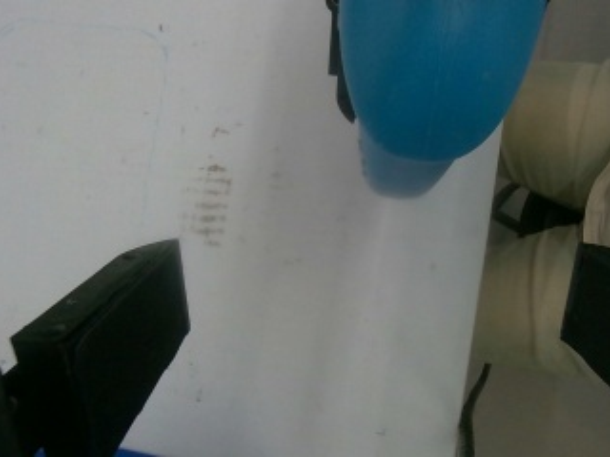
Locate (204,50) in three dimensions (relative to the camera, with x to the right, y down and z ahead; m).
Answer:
(-0.090, -0.162, 0.382)

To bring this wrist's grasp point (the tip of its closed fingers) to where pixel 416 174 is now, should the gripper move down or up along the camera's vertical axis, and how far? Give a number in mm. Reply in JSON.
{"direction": "up", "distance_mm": 26}

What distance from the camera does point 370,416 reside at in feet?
1.128

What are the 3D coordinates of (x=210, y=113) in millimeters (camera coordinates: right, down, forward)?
(-84, -104, 378)

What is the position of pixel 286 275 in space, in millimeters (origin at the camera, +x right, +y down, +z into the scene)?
(-15, 40, 360)

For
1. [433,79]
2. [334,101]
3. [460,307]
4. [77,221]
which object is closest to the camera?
[433,79]

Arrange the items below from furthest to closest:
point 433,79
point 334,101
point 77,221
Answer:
point 77,221 → point 334,101 → point 433,79

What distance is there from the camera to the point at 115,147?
0.390 meters

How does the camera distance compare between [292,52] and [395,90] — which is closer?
[395,90]

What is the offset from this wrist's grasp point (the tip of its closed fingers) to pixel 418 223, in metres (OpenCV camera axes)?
(0.079, -0.012, 0.233)

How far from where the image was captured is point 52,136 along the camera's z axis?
1.314ft

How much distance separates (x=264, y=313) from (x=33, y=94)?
0.301m

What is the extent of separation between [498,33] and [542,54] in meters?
1.114

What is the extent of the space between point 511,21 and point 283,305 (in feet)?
0.974

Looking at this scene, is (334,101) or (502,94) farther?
(334,101)

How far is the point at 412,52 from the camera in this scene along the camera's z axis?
9.9 cm

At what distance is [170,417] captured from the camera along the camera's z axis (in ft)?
1.213

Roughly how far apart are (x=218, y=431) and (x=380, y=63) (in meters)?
0.351

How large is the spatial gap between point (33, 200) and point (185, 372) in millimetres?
214

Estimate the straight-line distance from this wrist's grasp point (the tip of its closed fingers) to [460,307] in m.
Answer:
0.259

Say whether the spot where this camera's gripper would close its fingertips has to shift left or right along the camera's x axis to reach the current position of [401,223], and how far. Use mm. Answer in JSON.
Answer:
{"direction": "right", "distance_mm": 65}

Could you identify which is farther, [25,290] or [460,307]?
[25,290]

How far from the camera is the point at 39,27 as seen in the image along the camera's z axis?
0.409m

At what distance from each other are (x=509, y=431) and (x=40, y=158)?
1042 millimetres

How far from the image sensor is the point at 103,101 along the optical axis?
394 mm

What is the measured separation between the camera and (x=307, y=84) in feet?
1.200

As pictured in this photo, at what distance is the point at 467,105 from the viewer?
10.4 centimetres
